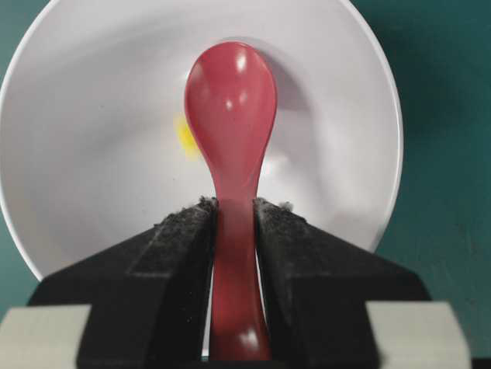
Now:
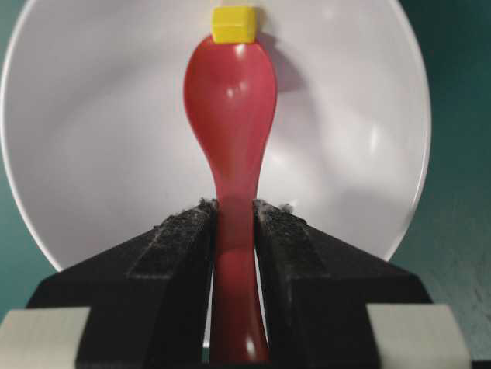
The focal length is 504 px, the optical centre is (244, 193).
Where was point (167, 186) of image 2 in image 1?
[149, 207]
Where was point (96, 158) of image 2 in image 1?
[84, 168]
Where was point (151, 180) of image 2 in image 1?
[134, 199]
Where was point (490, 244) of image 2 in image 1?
[454, 296]
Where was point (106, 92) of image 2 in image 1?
[104, 108]
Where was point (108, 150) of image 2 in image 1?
[96, 163]
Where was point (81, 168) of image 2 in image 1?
[68, 176]
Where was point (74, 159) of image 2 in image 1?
[63, 166]
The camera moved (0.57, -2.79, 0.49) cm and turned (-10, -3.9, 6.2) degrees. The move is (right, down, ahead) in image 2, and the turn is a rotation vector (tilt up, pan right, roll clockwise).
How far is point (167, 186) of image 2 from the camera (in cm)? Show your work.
In image 1: (149, 207)
Lens distortion: small
With the camera's turn undone = (149, 207) rotated by (10, 3.9, -6.2) degrees = (181, 127)
Parallax in y = 127 - 186 = -59 px
Pixels from centre = 127 - 193 = -66 px
Depth = (focal length * move down - pixels from centre * move ahead) / parallax = (504 * (-2.79) - (-66) * 0.49) / (-59) = (-1406.16 - (-32.34)) / (-59) = -1373.82 / (-59) = 23.3 cm
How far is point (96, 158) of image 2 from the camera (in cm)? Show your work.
In image 1: (84, 168)
Lens distortion: small
With the camera's turn undone = (84, 168) rotated by (10, 3.9, -6.2) degrees = (112, 95)
Parallax in y = 95 - 158 = -63 px
Pixels from centre = 95 - 193 = -98 px
Depth = (focal length * move down - pixels from centre * move ahead) / parallax = (504 * (-2.79) - (-98) * 0.49) / (-63) = (-1406.16 - (-48.02)) / (-63) = -1358.14 / (-63) = 21.6 cm
